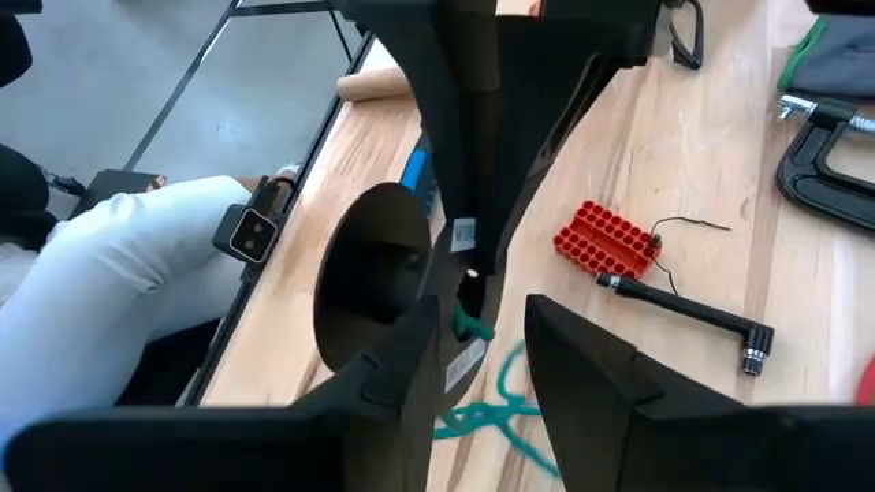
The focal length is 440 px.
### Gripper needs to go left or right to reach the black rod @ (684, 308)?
right

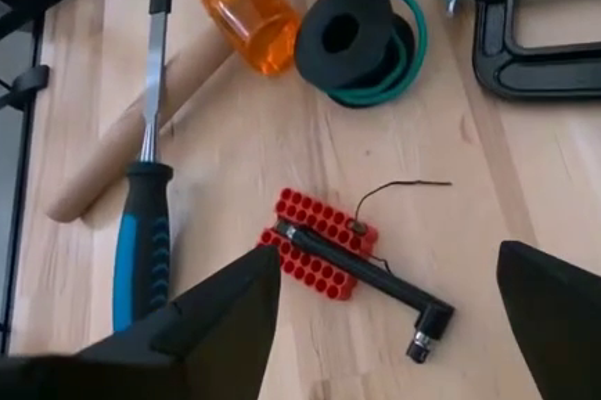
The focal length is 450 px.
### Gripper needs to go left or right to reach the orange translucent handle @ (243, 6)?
left

